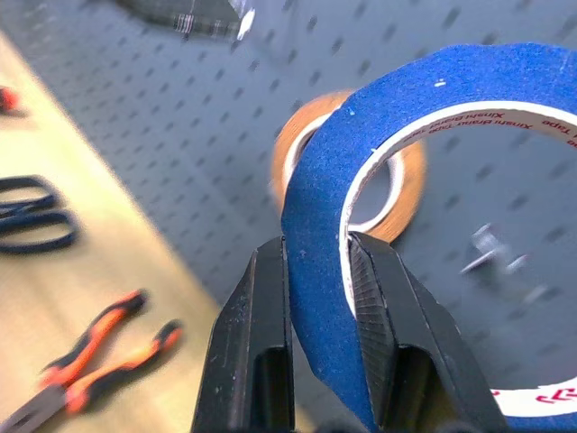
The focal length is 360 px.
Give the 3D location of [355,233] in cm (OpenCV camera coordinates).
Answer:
(1.9, 0.4, 9.7)

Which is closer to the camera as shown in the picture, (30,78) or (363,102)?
(363,102)

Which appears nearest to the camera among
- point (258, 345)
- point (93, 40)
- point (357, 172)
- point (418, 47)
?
point (258, 345)

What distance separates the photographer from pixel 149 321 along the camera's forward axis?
11.72 inches

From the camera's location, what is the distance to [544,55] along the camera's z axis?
0.310 ft

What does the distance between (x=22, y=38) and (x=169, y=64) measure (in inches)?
10.86

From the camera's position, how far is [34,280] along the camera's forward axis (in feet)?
0.897

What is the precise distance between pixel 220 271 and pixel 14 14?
42.1cm

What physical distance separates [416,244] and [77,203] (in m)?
0.311

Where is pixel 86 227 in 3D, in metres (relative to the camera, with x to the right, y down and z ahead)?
(-0.186, 0.010, 0.329)

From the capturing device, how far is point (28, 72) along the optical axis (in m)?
0.441

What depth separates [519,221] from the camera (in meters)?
0.201

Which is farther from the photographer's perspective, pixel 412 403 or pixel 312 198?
pixel 312 198

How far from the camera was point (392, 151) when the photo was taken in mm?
100

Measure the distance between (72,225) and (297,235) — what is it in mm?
303

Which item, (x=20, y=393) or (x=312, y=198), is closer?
(x=312, y=198)

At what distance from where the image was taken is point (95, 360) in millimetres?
254

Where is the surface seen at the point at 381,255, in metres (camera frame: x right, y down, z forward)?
(0.023, 0.009, 0.084)

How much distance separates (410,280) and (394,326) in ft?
0.047

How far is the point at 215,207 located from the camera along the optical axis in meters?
0.335

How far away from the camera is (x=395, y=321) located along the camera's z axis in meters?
0.065

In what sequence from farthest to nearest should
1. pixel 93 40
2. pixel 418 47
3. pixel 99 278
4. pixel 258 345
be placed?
pixel 93 40 > pixel 99 278 > pixel 418 47 > pixel 258 345

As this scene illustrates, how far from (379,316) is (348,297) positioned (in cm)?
2.1
